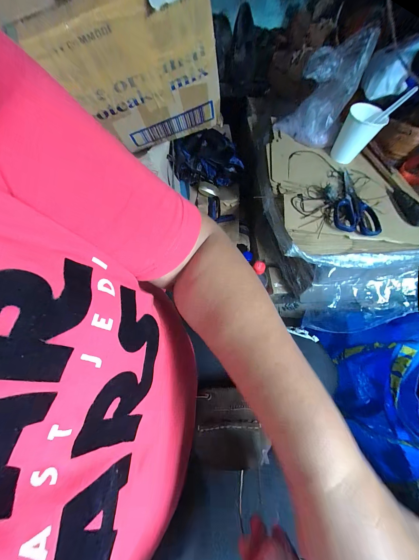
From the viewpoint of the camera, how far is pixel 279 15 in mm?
674

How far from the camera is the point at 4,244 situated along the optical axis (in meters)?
0.108

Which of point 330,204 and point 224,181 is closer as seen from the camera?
point 330,204

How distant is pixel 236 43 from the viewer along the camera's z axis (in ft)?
2.102

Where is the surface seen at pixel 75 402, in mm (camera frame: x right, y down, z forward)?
(-79, 72, 126)

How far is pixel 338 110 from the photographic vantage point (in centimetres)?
42.3

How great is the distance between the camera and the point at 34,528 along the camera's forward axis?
105 mm

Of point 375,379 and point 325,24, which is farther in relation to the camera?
point 325,24

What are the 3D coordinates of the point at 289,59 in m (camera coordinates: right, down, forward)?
(0.201, -0.551, 0.535)

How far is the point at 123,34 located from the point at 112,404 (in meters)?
0.402

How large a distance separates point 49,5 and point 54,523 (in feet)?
1.539

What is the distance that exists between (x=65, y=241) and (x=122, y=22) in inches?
11.88

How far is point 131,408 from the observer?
0.160 m

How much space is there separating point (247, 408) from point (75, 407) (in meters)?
0.199

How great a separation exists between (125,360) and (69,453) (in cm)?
5.7

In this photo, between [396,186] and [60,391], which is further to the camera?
[396,186]

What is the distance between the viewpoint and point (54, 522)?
111 mm

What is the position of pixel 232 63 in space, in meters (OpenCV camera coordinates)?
(0.065, -0.610, 0.605)

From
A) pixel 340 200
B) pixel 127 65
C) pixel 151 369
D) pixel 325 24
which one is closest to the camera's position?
pixel 151 369

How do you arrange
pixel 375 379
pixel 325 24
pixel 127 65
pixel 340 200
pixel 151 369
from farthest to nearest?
pixel 325 24 → pixel 375 379 → pixel 340 200 → pixel 127 65 → pixel 151 369

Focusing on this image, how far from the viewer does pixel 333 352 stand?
543 mm

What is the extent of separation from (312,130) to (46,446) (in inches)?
24.77

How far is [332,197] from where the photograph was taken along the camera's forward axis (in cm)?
41.4
